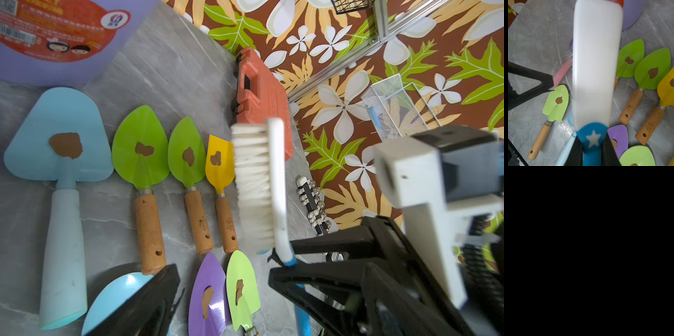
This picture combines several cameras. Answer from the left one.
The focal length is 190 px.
Question: how much distance between gripper fingers and the light-blue trowel located at (58, 118)
A rough figure will do.
Answer: 10 inches.

